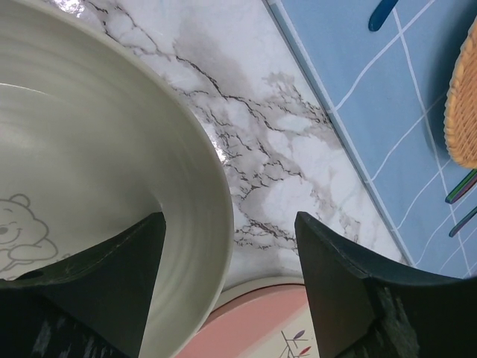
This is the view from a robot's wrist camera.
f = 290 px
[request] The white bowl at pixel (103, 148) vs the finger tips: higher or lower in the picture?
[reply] higher
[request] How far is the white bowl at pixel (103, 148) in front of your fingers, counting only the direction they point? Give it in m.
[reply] about 0.022 metres
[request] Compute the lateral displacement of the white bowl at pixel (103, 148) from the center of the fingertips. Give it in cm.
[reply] left: 6.0 centimetres
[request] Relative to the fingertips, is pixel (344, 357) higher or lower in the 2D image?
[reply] lower
